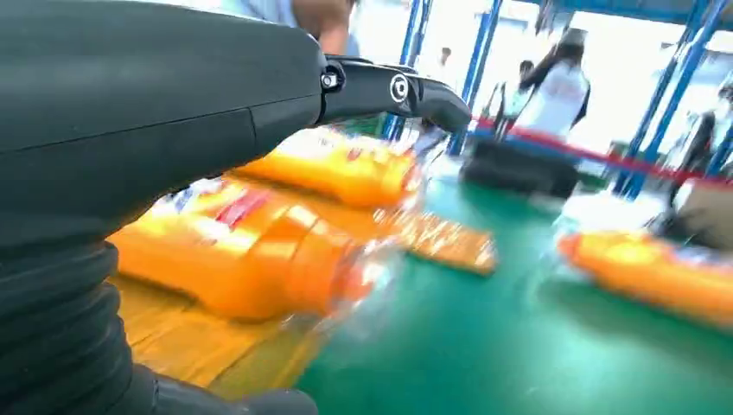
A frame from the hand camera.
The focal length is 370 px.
Prompt: Does the spot at (185, 337) fall at a range of less than 50cm from the camera?
Response: Yes

Prompt: Depth-wise, which is further back, the spot at (138, 310) or the spot at (232, 378)? Use a full sentence.
Response: Of the spot at (138, 310) and the spot at (232, 378), the more distant from the viewpoint is the spot at (138, 310).

Prompt: 50cm: is the spot at (298, 373) farther than that from the camera?
Response: No

Prompt: At what distance from the camera does the spot at (201, 345) appear? Tell me briefly.
Response: The camera is separated from the spot at (201, 345) by 21.6cm.

Prompt: Of the spot at (685, 319) and the spot at (296, 364), which sits deeper in the scene? Use a full sentence.
Response: When the spot at (685, 319) and the spot at (296, 364) are compared by camera distance, the farther is the spot at (685, 319).

